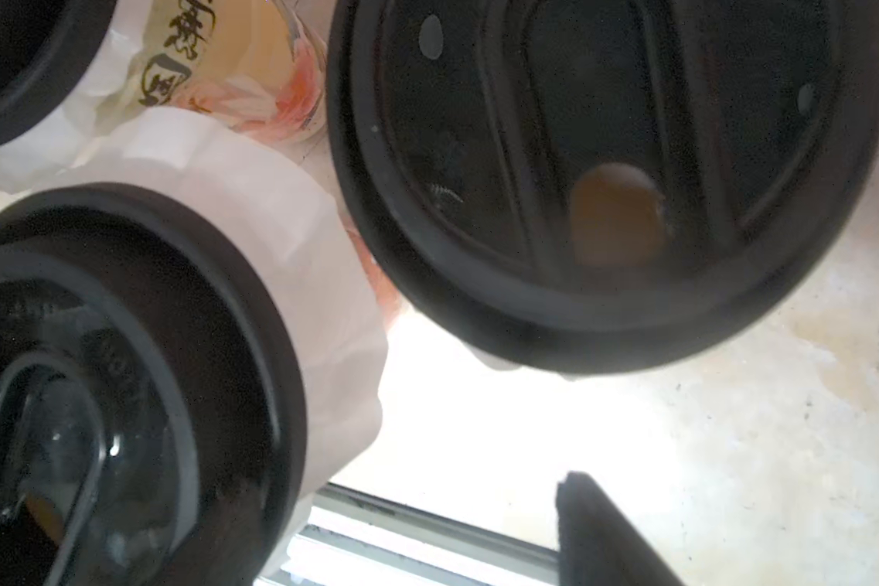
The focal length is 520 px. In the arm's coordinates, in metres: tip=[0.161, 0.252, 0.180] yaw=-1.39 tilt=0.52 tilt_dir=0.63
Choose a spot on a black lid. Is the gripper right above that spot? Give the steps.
Black lid: at (116, 310)
Where the gripper would land: (488, 333)
Gap right in the image ≈ -0.045 m
Gap up in the image ≈ 0.037 m
Image right, in the arm's axes = (cos(yaw), sin(yaw)) = (cos(-1.39), sin(-1.39)) = (0.180, -0.984)
Image up, in the arm's axes = (-sin(yaw), cos(yaw)) = (0.984, 0.180)
Move = gap right × image right + gap up × image up = -0.045 × (0.180, -0.984) + 0.037 × (0.984, 0.180) = (0.028, 0.051) m
Goal = tip + move = (0.161, 0.252) + (0.028, 0.051) = (0.189, 0.303) m
Distance to move = √(0.028² + 0.051²) = 0.058 m
Lined up (within 0.02 m)? 0.058 ≥ 0.02, so no
